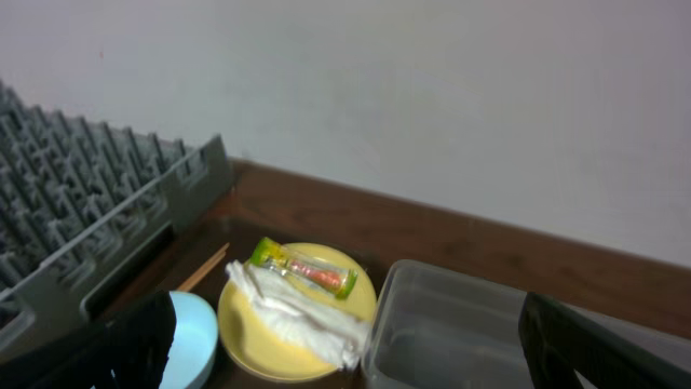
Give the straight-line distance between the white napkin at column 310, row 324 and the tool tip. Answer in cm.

30.3 centimetres.

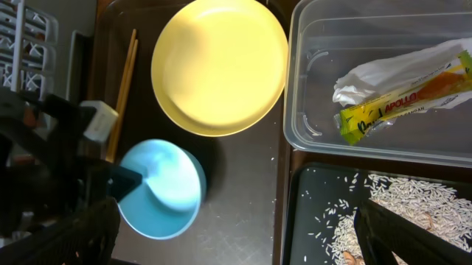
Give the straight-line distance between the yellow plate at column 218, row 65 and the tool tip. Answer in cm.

26.3 centimetres.

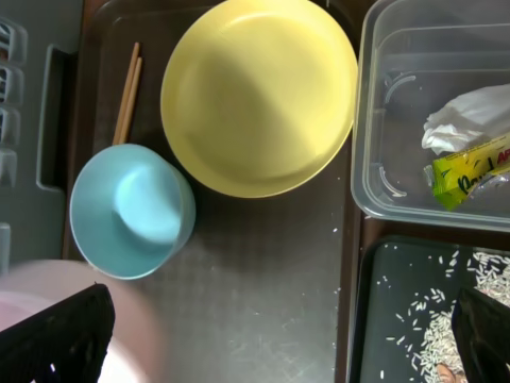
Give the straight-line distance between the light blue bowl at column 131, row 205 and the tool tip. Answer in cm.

30.1 centimetres.

